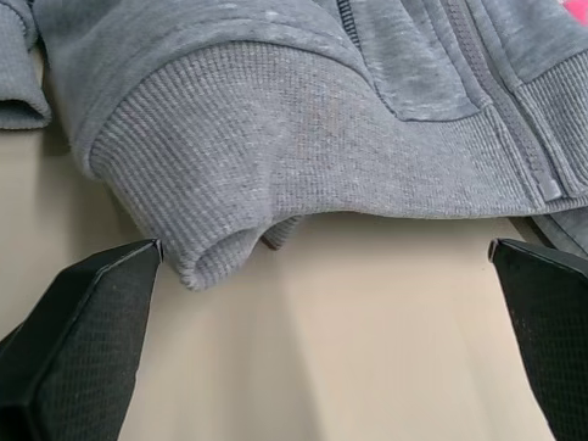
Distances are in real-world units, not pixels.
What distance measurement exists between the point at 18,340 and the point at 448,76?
0.203 metres

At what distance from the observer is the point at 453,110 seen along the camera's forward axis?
0.211 meters

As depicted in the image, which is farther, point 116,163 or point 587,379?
point 116,163

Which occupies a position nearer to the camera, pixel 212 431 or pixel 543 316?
pixel 543 316

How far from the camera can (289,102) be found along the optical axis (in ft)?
0.430

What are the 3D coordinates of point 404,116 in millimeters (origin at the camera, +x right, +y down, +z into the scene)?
(46, -43, 199)

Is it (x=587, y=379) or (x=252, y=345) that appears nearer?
(x=587, y=379)

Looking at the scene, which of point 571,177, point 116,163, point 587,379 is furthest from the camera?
point 571,177

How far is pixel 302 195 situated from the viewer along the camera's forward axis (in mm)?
128

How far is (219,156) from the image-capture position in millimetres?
113

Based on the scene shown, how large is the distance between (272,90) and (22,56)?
92 millimetres

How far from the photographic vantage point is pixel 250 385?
0.137 meters

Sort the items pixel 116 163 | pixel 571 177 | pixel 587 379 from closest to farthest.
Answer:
pixel 587 379
pixel 116 163
pixel 571 177

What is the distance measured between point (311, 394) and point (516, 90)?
0.161 m

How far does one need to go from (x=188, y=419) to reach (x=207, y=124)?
0.076 meters

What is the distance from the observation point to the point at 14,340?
0.060 metres

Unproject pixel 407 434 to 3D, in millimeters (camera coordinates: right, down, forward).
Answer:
(33, 63, 142)

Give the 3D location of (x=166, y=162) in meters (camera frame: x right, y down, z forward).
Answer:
(-0.030, -0.014, 0.113)

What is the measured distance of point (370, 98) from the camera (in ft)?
0.531

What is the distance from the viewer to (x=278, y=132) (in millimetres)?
126

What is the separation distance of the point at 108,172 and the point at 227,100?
35mm

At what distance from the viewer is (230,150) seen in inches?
4.50
